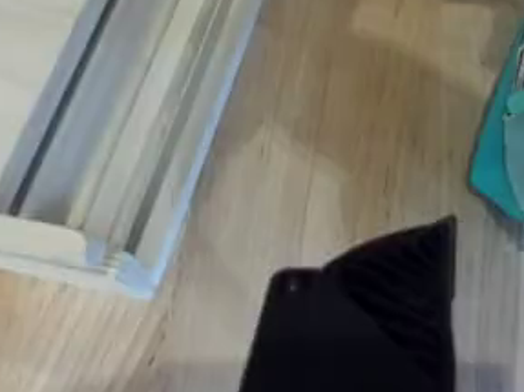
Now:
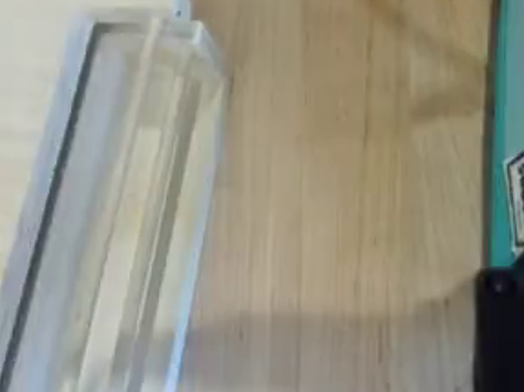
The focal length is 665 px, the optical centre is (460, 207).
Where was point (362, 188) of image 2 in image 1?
[388, 48]
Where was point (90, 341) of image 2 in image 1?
[131, 114]
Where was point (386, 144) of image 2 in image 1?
[414, 16]
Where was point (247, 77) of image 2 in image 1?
out of view
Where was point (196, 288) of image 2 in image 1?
[227, 105]
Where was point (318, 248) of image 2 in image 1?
[342, 91]
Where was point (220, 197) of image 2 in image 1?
[259, 34]
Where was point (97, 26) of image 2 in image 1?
out of view
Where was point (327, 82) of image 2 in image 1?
out of view
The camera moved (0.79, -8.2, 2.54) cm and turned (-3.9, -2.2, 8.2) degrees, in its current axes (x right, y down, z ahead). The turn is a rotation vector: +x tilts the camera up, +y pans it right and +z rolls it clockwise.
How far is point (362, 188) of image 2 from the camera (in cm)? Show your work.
In image 1: (388, 48)
Lens distortion: small
Without the rotation = (388, 48) rotated by (3.9, 2.2, -8.2) degrees = (387, 11)
Parallax in y = 11 - 188 = -177 px
Pixels from centre = 11 - 207 = -196 px
Depth = (focal length · move down - pixels from centre · move ahead) / parallax = (665 · (-8.2) - (-196) · 2.54) / (-177) = (-5453 - (-497.84)) / (-177) = -4955.16 / (-177) = 28.0 cm
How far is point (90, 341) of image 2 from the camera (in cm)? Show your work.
In image 1: (131, 114)
Lens distortion: small
Without the rotation = (131, 114) rotated by (3.9, 2.2, -8.2) degrees = (146, 116)
Parallax in y = 116 - 341 = -225 px
Pixels from centre = 116 - 207 = -91 px
Depth = (focal length · move down - pixels from centre · move ahead) / parallax = (665 · (-8.2) - (-91) · 2.54) / (-225) = (-5453 - (-231.14)) / (-225) = -5221.86 / (-225) = 23.2 cm
